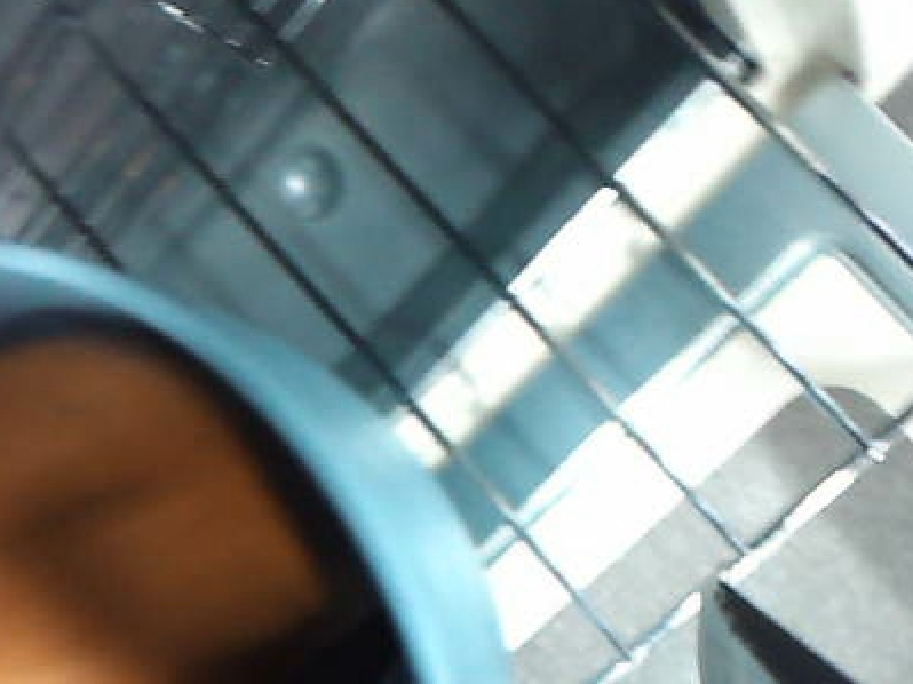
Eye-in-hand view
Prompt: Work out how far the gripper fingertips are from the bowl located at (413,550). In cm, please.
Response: 3.9 cm.

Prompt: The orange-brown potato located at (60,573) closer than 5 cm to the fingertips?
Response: No.

